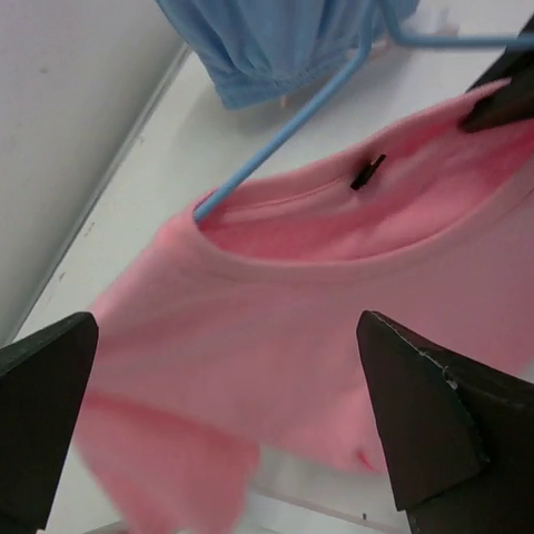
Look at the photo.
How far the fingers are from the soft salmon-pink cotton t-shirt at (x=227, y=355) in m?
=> About 0.12 m.
